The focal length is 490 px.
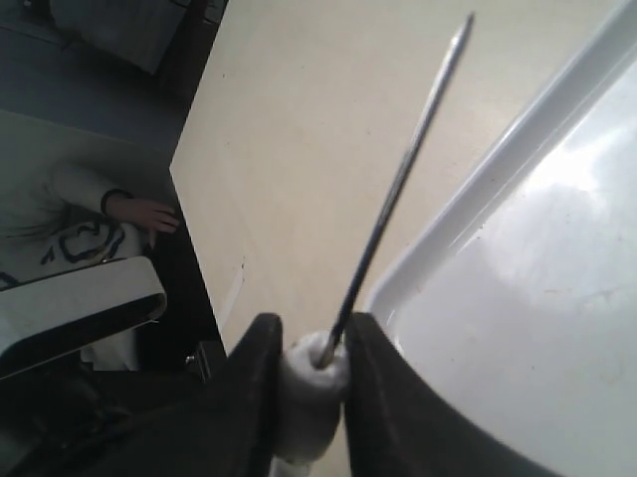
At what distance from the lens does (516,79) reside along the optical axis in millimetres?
234

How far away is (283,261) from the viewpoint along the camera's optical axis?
0.403 metres

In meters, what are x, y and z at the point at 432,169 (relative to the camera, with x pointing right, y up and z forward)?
(0.064, 0.026, 0.271)

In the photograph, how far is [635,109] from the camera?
0.182 m

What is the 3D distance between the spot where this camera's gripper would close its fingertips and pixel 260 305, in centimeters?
30.9

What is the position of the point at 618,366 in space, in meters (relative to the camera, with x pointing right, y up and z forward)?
(0.103, -0.051, 0.169)

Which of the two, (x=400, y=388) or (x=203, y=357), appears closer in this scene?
(x=400, y=388)

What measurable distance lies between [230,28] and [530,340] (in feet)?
1.993

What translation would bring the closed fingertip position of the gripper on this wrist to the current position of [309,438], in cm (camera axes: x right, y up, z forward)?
(-0.1, -1.3, -2.1)

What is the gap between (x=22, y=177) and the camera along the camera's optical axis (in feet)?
4.481

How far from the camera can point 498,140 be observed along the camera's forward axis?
0.226 metres

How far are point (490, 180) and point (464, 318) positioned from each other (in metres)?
0.066

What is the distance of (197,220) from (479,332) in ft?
1.538

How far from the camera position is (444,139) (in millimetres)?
268

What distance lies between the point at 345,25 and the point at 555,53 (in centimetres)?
20.9

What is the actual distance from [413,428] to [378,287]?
0.660 ft

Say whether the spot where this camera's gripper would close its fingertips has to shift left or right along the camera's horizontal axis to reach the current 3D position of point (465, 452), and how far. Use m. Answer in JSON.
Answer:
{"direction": "right", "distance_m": 0.020}

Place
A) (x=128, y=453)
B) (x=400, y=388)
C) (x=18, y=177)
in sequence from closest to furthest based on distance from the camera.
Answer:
(x=128, y=453) < (x=400, y=388) < (x=18, y=177)

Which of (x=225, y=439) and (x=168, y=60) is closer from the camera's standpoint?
(x=225, y=439)

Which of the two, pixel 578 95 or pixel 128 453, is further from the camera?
pixel 578 95

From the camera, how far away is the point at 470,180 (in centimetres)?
23.3

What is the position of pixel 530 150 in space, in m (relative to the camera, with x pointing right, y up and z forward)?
(0.094, 0.029, 0.216)

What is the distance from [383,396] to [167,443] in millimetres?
34

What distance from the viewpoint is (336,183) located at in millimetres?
355

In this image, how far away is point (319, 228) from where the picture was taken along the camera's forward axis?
36.2cm

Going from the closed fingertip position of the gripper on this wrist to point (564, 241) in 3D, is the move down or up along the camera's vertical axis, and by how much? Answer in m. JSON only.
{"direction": "up", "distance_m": 0.022}

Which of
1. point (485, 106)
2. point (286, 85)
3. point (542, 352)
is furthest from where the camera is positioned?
point (286, 85)
